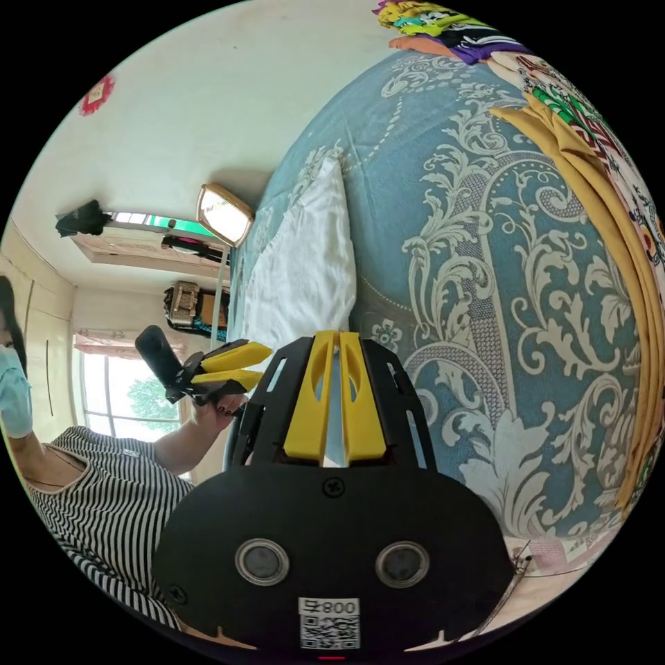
Question: What distance is the point at (472, 215) from the camera at in cm? Roughly is fine. Tell me briefly.
Answer: 15cm, roughly.

Question: what depth is the point at (271, 190) at
Measure in cm. Roughly is fine. Tell me briefly.
Answer: Estimated at 87cm.

Question: Find the distance between the point at (408, 172) and the camera. Measure in cm. Roughly is fine. Answer in a sentence.
Answer: The point at (408, 172) sits about 22cm away.

Question: How far into the scene is the point at (409, 497), counting from the camera in cm? Roughly is fine. Tell me briefly.
Answer: Looks like 4cm.

Question: Find the distance between the point at (431, 176) and the camera. Measure in cm. Roughly is fine. Answer in a sentence.
Answer: The depth is 19cm.

Question: distance from camera to the point at (500, 358) in cm? Roughly is fine. Answer in a sentence.
Answer: It's 13cm away.

